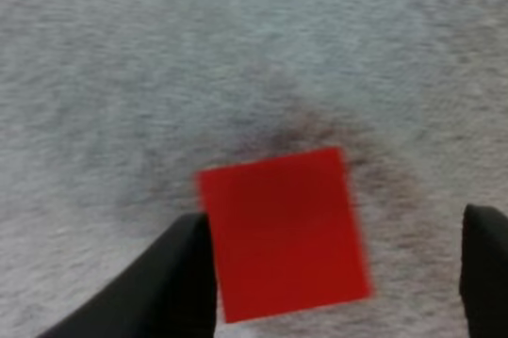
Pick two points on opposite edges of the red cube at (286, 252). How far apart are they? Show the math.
Physical size ~ 3.5 cm
Edges: (269, 158), (298, 311)
Size in the image = sqrt((298 - 269)**2 + (311 - 158)**2) = 156 px
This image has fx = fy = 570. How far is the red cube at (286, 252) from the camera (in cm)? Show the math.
Depth = focal length * physical size / size in the image = 570 * 3.5 / 156 = 12.8 cm
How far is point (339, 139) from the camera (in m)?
0.172
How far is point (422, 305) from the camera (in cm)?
17.2
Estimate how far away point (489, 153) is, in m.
0.174
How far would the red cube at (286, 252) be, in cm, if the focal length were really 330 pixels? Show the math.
Depth = focal length * physical size / size in the image = 330 * 3.5 / 156 = 7.4 cm
